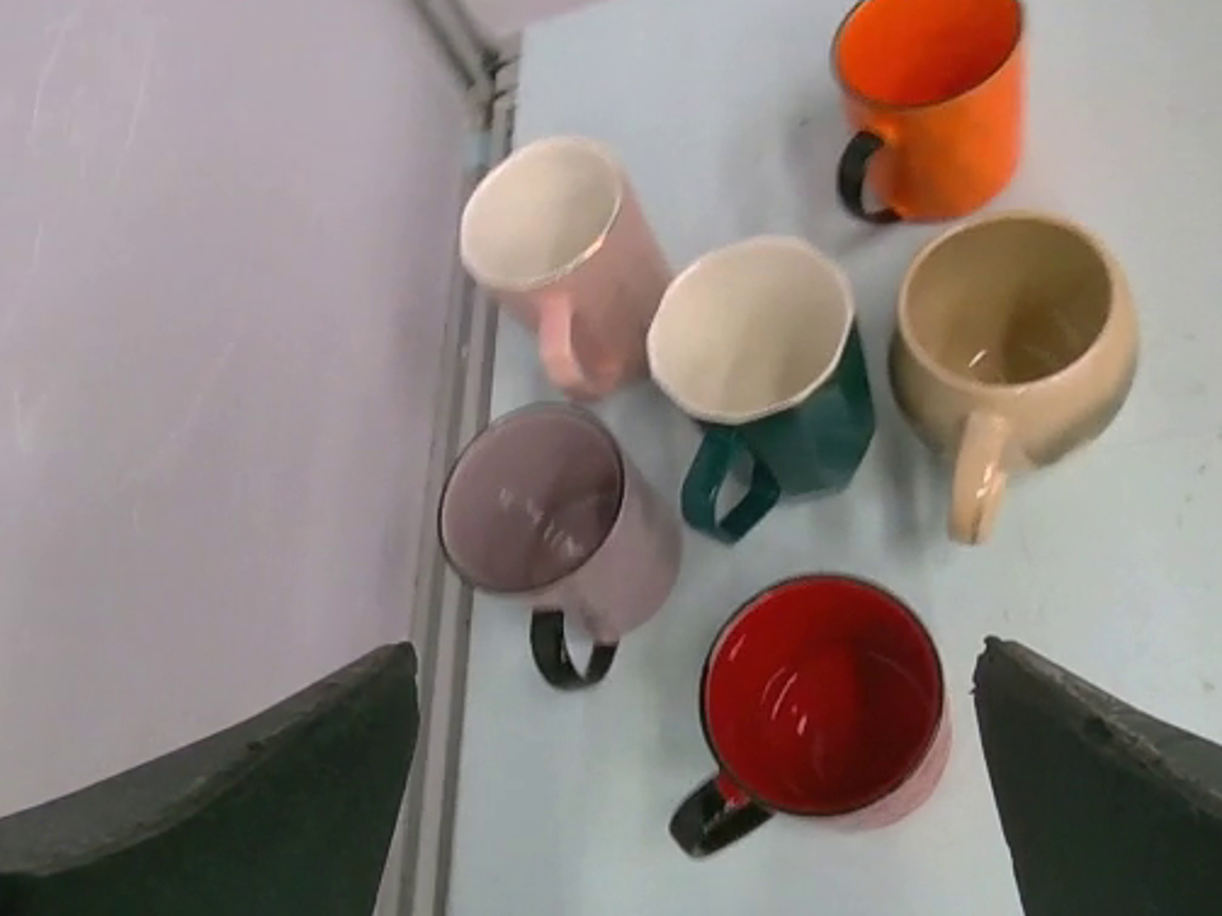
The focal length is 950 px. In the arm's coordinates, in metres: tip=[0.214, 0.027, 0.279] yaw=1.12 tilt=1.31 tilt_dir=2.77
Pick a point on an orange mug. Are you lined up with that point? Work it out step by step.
Orange mug: pixel (929, 49)
Going straight down, the gripper lands at: (911, 851)
Gap right in the image ≈ 0.053 m
Gap up in the image ≈ 0.384 m
Image right, in the arm's axes = (cos(yaw), sin(yaw)) = (cos(1.12), sin(1.12)) = (0.436, 0.900)
Image up, in the arm's axes = (-sin(yaw), cos(yaw)) = (-0.900, 0.436)
Move = gap right · image right + gap up · image up = 0.053 · (0.436, 0.900) + 0.384 · (-0.900, 0.436) = (-0.322, 0.215) m
Target = tip + move = (0.214, 0.027) + (-0.322, 0.215) = (-0.108, 0.242) m
Length of the move = √((-0.322)² + 0.215²) = 0.387 m
Lined up (within 0.02 m)? 0.387 ≥ 0.02, so no
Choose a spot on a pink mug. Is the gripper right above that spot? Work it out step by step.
Pink mug: pixel (557, 236)
Going straight down, the gripper lands at: (911, 851)
Gap right in the image ≈ -0.139 m
Gap up in the image ≈ 0.296 m
Image right, in the arm's axes = (cos(yaw), sin(yaw)) = (cos(1.12), sin(1.12)) = (0.436, 0.900)
Image up, in the arm's axes = (-sin(yaw), cos(yaw)) = (-0.900, 0.436)
Move = gap right · image right + gap up · image up = -0.139 · (0.436, 0.900) + 0.296 · (-0.900, 0.436) = (-0.327, 0.004) m
Target = tip + move = (0.214, 0.027) + (-0.327, 0.004) = (-0.113, 0.031) m
Length of the move = √((-0.327)² + 0.004²) = 0.327 m
Lined up (within 0.02 m)? 0.327 ≥ 0.02, so no
